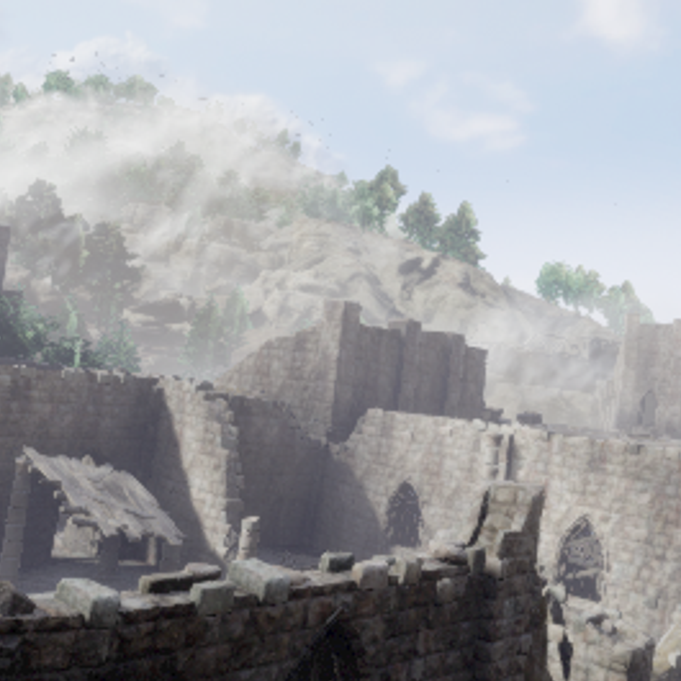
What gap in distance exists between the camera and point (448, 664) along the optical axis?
1397 cm

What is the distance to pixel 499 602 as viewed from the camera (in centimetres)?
1445

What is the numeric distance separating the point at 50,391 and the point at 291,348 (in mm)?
14840

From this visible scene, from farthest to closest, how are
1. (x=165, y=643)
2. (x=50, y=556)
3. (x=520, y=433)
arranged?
1. (x=520, y=433)
2. (x=50, y=556)
3. (x=165, y=643)

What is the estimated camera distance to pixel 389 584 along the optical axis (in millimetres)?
12670

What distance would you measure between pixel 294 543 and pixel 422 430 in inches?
337

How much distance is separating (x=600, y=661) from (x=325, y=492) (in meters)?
21.3

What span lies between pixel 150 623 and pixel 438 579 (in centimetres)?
558

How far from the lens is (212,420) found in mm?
29932

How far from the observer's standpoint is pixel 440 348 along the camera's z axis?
4619cm

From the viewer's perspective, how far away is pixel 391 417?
36579mm

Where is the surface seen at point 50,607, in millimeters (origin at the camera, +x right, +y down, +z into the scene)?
(-3152, 2927, 9058)

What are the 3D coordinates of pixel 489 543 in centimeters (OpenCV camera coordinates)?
(282, 386, 1549)

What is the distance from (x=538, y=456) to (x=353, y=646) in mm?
20557

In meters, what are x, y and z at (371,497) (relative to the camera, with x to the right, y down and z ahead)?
(1.40, 7.08, 36.81)

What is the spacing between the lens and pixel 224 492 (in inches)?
1136

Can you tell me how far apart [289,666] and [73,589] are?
136 inches

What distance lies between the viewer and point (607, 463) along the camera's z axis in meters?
29.4

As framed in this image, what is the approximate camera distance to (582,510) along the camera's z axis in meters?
29.9

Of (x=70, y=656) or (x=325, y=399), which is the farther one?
(x=325, y=399)

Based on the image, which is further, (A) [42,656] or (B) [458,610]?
(B) [458,610]

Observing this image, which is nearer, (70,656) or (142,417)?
(70,656)

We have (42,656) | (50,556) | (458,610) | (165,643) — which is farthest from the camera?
(50,556)
